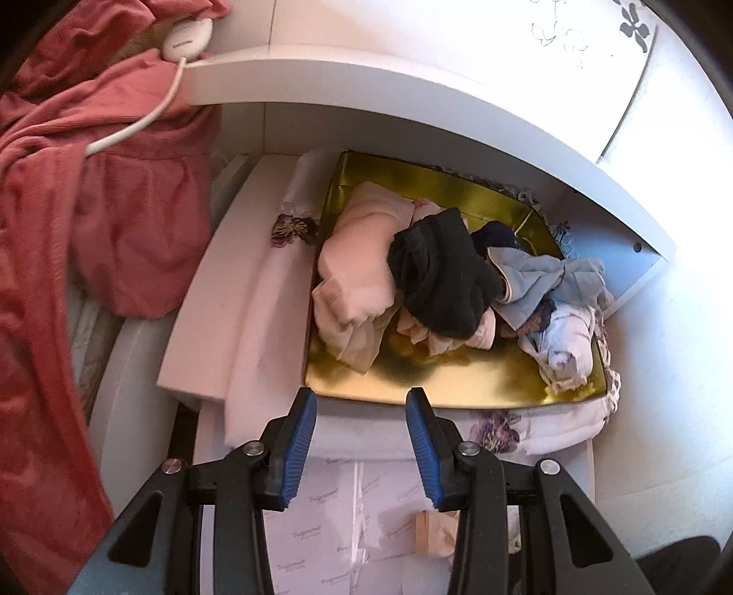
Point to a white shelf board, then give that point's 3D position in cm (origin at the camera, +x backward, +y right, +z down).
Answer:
(411, 91), at (-12.6, 3.0, -13.1)

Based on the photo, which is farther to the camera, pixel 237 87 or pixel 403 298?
pixel 403 298

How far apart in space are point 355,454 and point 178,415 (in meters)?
0.23

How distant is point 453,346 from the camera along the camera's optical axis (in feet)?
0.69

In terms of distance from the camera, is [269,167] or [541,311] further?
[269,167]

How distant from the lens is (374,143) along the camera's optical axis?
0.36 metres

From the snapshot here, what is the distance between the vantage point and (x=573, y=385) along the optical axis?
0.20 m

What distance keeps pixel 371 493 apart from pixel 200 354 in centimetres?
21.7

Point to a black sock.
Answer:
(440, 274)

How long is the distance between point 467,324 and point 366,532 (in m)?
0.23

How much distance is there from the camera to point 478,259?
0.18 meters

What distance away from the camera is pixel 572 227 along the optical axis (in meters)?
0.36

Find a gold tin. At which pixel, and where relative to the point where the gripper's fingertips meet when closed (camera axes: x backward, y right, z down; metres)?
[440, 380], offset (-0.081, 0.063, 0.017)

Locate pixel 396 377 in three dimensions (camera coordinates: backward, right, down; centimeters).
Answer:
(-20.7, 2.8, 4.7)

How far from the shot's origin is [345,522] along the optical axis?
23.4 centimetres

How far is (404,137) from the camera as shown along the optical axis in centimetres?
35.1

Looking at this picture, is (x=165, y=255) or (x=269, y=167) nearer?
(x=165, y=255)

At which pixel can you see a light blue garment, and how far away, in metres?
(545,279), 0.196 metres

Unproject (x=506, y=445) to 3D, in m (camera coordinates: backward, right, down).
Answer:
(-0.204, 0.128, 0.115)

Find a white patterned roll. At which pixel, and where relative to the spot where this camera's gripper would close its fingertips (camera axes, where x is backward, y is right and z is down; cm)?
[563, 348], offset (-5.7, 16.8, -0.6)

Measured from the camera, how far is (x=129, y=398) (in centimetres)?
17.1

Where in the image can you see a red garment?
[68, 207]

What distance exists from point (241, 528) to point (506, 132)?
22.8 centimetres
